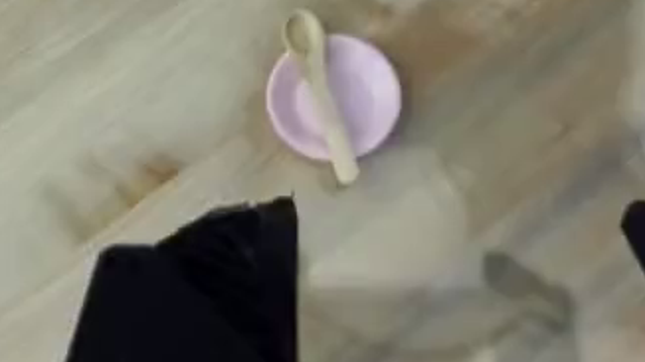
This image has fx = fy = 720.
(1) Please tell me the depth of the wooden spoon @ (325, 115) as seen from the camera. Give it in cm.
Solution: The wooden spoon @ (325, 115) sits about 41.5 centimetres away.
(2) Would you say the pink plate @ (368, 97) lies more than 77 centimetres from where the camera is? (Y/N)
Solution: N.
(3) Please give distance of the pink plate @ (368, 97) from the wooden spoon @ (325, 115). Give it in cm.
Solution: Around 3.3 centimetres, point to point.
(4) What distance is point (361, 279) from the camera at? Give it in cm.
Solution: Estimated at 41.3 centimetres.
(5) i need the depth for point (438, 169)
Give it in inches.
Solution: 16.9 inches.
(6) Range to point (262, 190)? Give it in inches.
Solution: Close to 16.6 inches.
